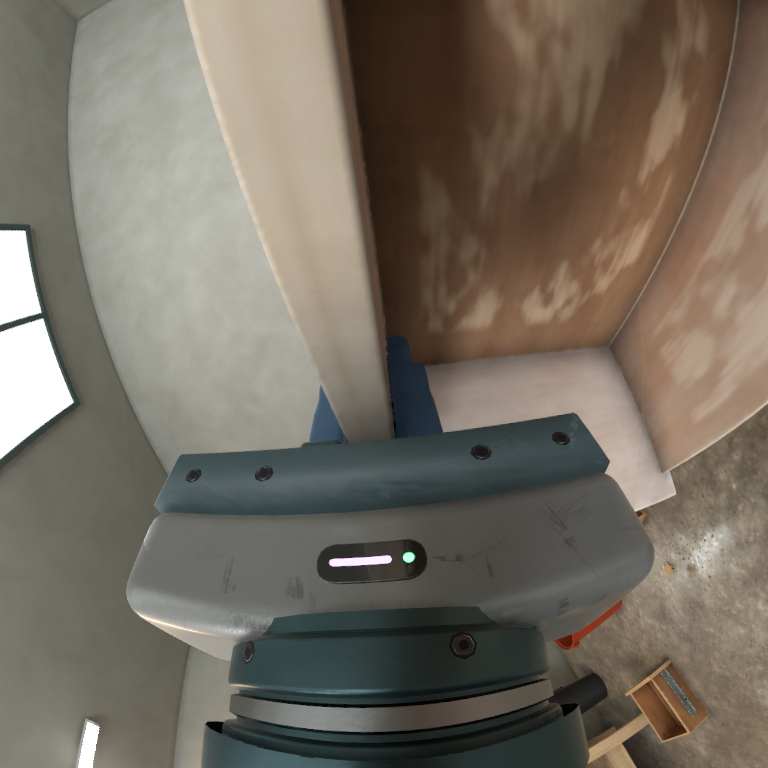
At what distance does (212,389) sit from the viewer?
98.92 inches

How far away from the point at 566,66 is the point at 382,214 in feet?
0.566

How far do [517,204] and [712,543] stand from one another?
38.11 inches

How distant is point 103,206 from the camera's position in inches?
69.74

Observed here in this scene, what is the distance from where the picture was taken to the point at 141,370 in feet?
7.620

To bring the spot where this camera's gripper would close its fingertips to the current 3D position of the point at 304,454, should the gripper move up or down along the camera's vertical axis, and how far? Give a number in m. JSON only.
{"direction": "down", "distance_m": 0.031}

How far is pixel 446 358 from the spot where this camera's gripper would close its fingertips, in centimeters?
22.4

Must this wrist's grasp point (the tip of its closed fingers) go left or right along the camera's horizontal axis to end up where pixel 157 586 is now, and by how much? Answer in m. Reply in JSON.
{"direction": "left", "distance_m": 0.040}

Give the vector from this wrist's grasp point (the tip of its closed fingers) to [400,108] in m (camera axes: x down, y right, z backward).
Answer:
(-0.152, 0.015, 0.014)

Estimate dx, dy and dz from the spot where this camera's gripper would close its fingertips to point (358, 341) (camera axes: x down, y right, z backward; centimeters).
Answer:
(0.7, 0.1, 11.4)

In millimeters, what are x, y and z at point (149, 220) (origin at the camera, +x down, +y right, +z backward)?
(-1312, -1881, -1939)

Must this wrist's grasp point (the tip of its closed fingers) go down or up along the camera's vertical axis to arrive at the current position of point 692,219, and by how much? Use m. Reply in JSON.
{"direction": "up", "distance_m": 0.141}

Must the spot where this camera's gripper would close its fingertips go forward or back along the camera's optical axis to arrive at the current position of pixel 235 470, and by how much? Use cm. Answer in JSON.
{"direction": "back", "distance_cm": 9.0}

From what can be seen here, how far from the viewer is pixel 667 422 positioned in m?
0.269

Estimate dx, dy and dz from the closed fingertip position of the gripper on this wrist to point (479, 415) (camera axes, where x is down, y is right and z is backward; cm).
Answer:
(4.8, 10.8, -18.0)

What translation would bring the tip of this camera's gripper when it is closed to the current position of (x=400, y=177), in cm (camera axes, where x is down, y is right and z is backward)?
(-12.5, 1.6, -2.8)

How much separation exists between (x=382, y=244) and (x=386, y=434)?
0.653 feet

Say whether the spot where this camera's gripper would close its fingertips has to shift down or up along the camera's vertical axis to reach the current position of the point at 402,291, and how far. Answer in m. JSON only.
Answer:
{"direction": "up", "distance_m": 0.068}

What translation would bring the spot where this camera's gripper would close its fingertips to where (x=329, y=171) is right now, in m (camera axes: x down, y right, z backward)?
(-0.007, 0.000, 0.136)

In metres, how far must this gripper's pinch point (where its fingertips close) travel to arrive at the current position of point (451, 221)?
0.136
